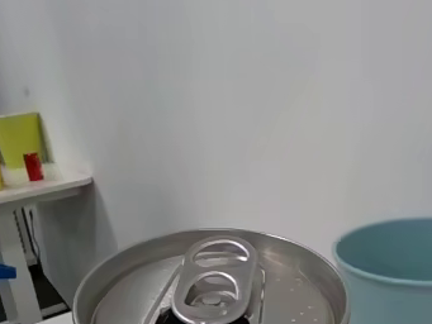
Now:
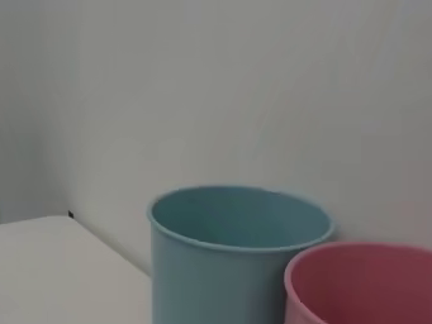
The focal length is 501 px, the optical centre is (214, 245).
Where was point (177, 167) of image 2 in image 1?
[326, 206]
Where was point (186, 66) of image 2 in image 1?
[324, 106]
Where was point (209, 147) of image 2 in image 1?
[361, 180]
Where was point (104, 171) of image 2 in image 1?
[242, 221]
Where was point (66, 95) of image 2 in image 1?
[193, 155]
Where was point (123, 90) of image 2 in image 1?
[255, 140]
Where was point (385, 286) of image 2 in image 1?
out of view
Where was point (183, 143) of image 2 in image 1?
[329, 181]
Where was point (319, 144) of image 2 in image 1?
out of view
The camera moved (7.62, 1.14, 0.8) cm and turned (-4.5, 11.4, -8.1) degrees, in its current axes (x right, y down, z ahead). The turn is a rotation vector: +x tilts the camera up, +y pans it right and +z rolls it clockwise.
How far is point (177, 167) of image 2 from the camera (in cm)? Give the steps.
Same point in image 1: (326, 206)
Lens distortion: small
Corrected for the turn = (326, 206) rotated by (4.5, -11.4, 8.1) degrees = (232, 177)
Disparity in x = 232 - 177 = 55 px
Pixels from centre = 232 - 214 = 18 px
Depth = (focal length * move right - pixels from centre * move ahead) / disparity = (501 * 7.62 - 18 * 0.8) / 55 = (3817.62 - 14.4) / 55 = 3803.22 / 55 = 69.1 cm
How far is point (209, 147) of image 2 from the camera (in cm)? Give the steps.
Same point in image 1: (361, 180)
Lens distortion: small
Corrected for the turn = (361, 180) rotated by (4.5, -11.4, 8.1) degrees = (269, 157)
Disparity in x = 269 - 209 = 60 px
Pixels from centre = 269 - 214 = 55 px
Depth = (focal length * move right - pixels from centre * move ahead) / disparity = (501 * 7.62 - 55 * 0.8) / 60 = (3817.62 - 44) / 60 = 3773.62 / 60 = 62.9 cm
